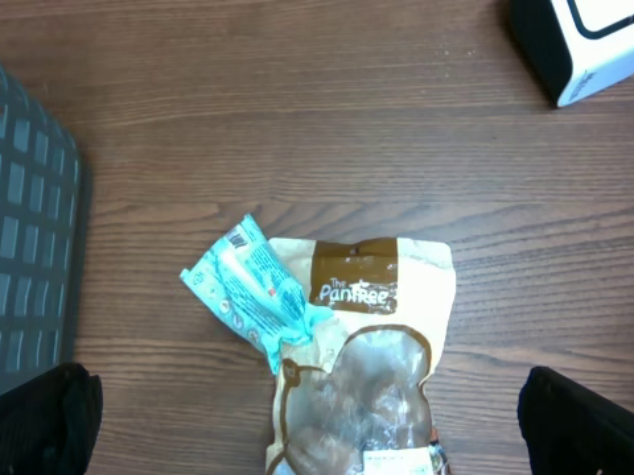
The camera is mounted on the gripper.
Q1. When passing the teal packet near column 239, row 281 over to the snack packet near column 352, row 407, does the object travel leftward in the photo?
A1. No

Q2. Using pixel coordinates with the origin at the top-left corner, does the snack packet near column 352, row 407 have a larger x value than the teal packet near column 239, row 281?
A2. Yes

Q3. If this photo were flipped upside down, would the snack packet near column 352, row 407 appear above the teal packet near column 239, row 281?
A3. Yes

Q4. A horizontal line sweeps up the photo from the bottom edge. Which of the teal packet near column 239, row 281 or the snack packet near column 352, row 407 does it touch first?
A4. The snack packet

